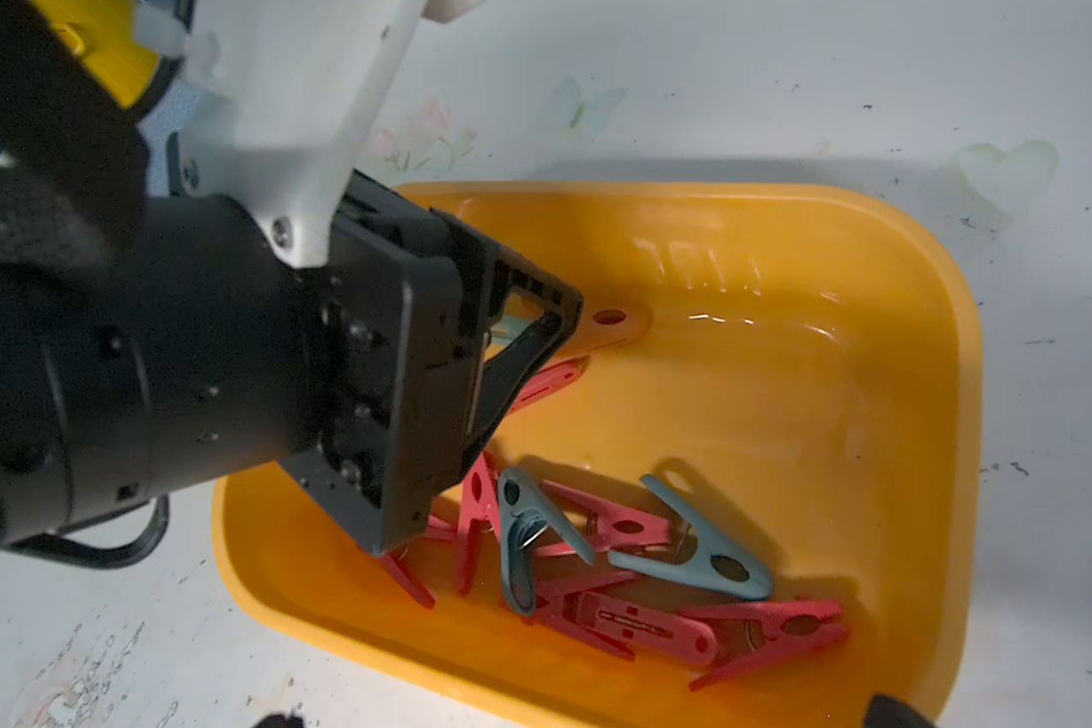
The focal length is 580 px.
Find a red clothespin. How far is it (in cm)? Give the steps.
Pixel: (656, 631)
Endpoints: (578, 605), (718, 651)
Apparent size = sqrt((718 - 578)^2 + (651 - 605)^2) = 147 px
True size: about 5.3 cm
Distance from the camera = focal length * true size / apparent size = 580 * 5.3 / 147 = 20.9 cm
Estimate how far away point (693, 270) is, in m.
0.229
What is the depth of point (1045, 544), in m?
0.195
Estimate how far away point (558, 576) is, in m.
0.231
